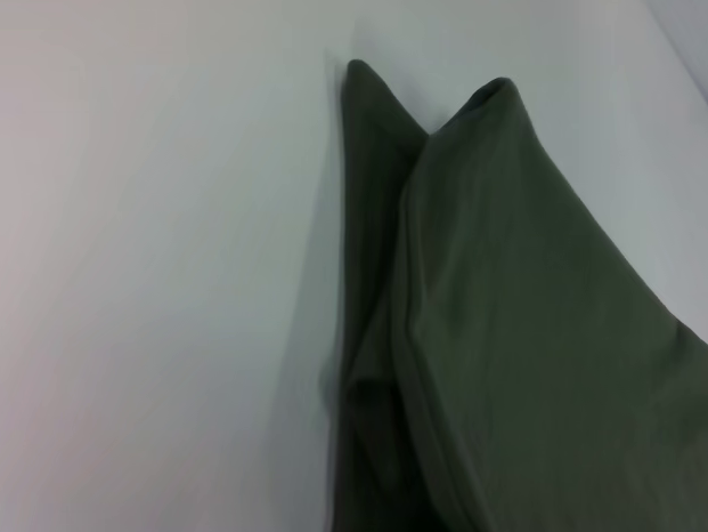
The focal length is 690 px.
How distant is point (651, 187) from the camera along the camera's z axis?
0.635 meters

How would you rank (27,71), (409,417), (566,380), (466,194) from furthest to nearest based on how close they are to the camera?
(566,380) > (466,194) > (409,417) > (27,71)

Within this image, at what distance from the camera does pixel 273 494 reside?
180 millimetres

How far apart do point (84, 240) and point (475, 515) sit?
13.0cm

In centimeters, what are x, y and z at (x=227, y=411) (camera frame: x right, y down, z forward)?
(-3.2, 3.7, 17.8)

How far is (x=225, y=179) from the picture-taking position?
0.683 feet

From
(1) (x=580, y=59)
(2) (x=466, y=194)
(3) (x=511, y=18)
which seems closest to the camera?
(2) (x=466, y=194)

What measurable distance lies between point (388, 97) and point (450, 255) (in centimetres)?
8.2

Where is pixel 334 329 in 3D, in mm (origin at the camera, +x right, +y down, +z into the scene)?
(-6, 20, 222)

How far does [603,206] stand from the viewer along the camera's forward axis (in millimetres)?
498

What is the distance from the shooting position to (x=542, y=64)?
0.509 meters

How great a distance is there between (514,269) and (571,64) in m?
0.345

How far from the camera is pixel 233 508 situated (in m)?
0.168

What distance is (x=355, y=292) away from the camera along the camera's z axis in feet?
0.756

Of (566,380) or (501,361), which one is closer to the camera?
(501,361)

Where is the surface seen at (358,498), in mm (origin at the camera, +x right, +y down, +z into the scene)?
(1, 65, 195)

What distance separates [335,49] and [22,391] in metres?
0.196

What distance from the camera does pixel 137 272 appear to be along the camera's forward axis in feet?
0.564

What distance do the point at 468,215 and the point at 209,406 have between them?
0.418ft

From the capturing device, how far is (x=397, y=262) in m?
0.229

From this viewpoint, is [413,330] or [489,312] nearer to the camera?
[413,330]

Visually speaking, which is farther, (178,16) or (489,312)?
(489,312)

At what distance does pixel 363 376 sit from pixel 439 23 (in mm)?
250
